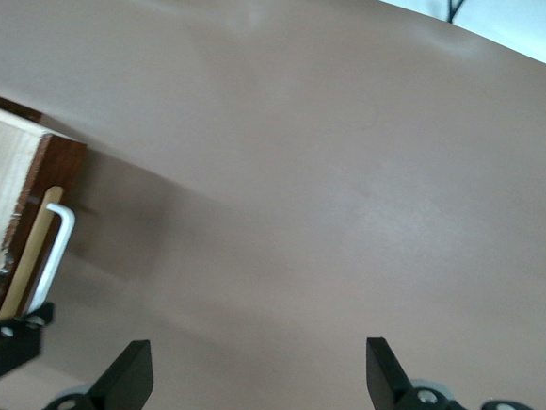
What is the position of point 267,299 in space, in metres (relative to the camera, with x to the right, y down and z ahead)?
(-0.008, 0.145, 0.558)

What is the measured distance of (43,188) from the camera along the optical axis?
424 millimetres

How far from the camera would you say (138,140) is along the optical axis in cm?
57.6

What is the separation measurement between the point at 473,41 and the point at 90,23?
1.941 ft

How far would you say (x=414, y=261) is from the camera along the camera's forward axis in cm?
54.3

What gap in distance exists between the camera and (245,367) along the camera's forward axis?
0.559 meters

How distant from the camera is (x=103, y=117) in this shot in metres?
0.580

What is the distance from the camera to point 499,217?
535 millimetres

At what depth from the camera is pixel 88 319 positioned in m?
0.577

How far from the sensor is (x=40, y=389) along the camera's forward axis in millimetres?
580

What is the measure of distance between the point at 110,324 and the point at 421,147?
1.819 ft

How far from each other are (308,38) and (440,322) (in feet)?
1.568

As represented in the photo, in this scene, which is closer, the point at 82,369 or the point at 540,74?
the point at 540,74

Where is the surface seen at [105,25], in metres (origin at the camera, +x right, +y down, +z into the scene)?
(-0.262, -0.281, 0.582)

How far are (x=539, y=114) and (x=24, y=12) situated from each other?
2.667 ft

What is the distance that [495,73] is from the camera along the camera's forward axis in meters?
0.539

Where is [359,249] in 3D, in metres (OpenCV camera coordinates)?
(0.131, 0.068, 0.550)

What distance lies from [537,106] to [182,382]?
687 millimetres

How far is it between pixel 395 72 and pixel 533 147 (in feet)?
0.773

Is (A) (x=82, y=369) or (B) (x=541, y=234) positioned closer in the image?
(B) (x=541, y=234)

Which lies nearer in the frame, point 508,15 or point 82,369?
point 508,15
